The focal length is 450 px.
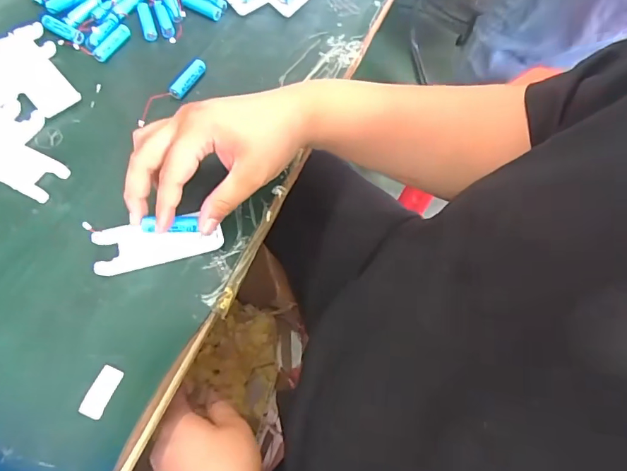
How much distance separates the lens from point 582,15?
840mm

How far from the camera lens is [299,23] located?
20.85 inches

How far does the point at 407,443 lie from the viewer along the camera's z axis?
0.235 metres

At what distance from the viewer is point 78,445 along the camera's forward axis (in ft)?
1.021

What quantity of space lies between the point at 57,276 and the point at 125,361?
96 millimetres

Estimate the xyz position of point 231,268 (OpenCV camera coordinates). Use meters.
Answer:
(-0.070, 0.028, 0.382)

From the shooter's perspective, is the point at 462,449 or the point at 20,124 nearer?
the point at 462,449

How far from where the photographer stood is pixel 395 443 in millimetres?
242

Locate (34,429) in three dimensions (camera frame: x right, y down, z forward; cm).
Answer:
(-19.7, 13.7, 31.5)

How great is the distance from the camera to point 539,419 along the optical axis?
186 millimetres

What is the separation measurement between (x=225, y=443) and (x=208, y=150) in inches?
9.06

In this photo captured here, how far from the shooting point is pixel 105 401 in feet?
1.062

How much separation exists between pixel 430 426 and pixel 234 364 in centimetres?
61.5

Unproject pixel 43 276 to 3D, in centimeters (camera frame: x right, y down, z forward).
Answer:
(-22.2, 3.3, 36.7)

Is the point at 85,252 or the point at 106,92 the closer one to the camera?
the point at 85,252

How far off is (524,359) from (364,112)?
0.752 ft

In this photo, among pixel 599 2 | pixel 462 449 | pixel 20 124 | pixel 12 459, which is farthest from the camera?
pixel 599 2

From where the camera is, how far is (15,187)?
399 mm

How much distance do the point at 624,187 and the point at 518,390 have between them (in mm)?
105

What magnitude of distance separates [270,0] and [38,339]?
44.1 centimetres

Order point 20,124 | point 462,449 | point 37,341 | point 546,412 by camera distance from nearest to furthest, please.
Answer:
point 546,412 < point 462,449 < point 37,341 < point 20,124

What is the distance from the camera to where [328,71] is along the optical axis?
0.498m

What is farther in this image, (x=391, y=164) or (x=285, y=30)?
(x=285, y=30)
